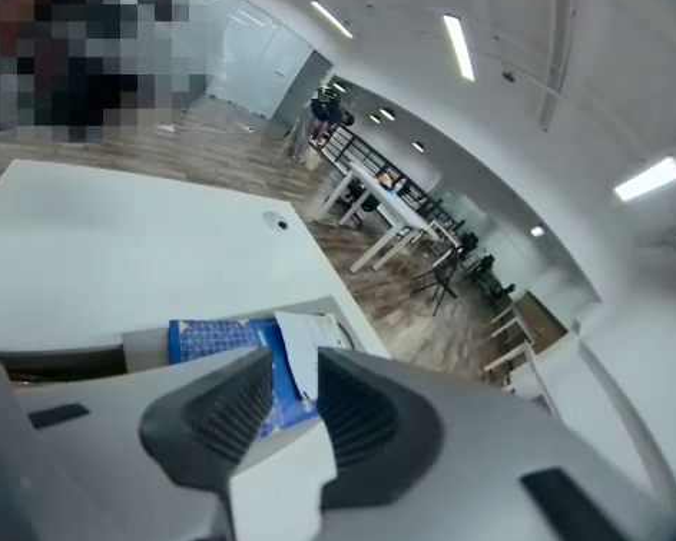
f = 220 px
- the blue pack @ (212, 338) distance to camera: 14 centimetres
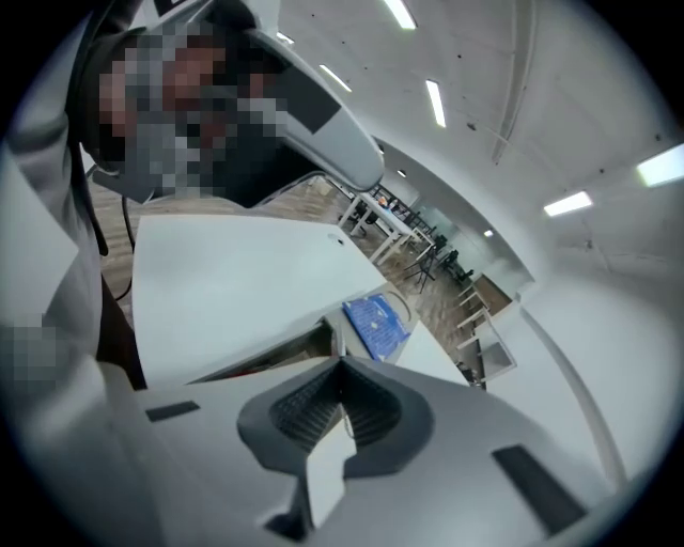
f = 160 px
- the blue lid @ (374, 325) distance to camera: 23 centimetres
